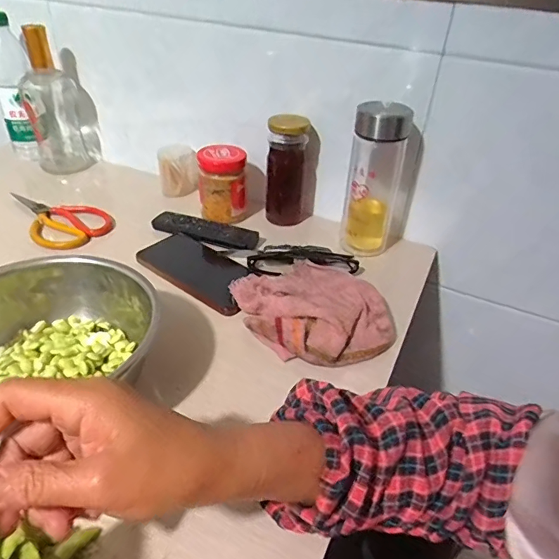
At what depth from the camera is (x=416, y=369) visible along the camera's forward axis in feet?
2.586

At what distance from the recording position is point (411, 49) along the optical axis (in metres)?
0.558

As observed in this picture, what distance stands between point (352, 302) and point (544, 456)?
221 millimetres

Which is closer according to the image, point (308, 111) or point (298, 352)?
point (298, 352)

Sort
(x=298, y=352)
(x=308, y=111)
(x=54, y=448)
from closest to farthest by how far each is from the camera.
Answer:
(x=54, y=448)
(x=298, y=352)
(x=308, y=111)

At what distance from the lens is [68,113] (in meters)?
0.781

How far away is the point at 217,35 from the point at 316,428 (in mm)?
543

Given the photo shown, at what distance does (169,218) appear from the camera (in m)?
0.647

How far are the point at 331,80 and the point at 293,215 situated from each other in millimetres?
190

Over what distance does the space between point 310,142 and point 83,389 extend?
19.25 inches

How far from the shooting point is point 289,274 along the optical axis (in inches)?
22.43

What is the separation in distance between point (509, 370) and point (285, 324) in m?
0.450

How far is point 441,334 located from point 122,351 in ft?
1.679

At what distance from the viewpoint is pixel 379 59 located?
557 millimetres

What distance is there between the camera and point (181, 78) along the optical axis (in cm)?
69.9

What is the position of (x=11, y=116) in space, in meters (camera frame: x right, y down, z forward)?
(-0.446, -0.272, 0.772)

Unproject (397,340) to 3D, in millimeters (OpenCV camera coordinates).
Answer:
(122, 63, 480)

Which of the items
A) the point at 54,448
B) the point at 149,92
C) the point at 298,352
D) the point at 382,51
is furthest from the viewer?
the point at 149,92

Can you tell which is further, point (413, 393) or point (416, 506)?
point (413, 393)

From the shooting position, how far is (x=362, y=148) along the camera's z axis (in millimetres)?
566

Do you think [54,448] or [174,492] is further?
[54,448]

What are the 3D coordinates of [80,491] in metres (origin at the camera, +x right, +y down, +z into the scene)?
(-0.092, 0.098, 0.215)

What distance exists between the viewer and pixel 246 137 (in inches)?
28.06
